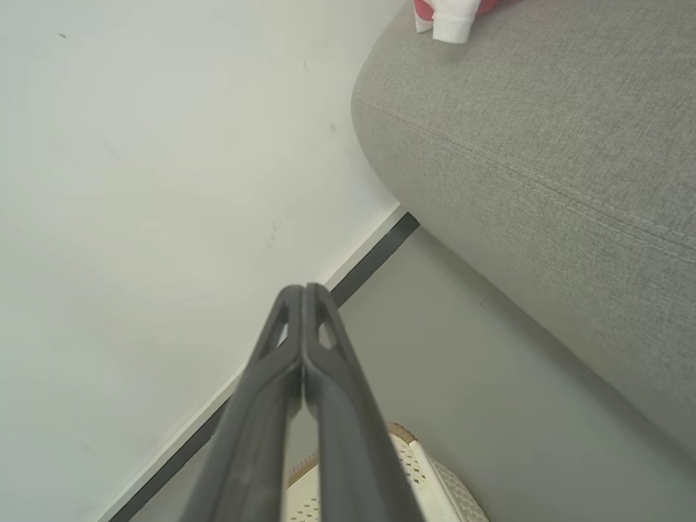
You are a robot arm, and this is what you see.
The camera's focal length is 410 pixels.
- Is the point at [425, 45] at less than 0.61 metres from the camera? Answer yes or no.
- Yes.
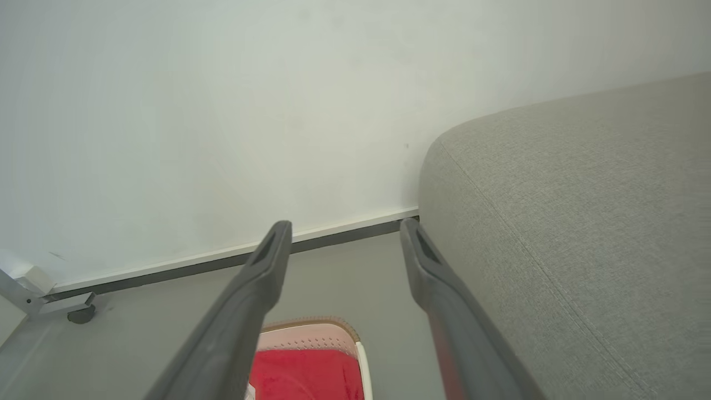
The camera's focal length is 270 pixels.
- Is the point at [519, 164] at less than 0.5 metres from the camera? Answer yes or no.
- Yes.
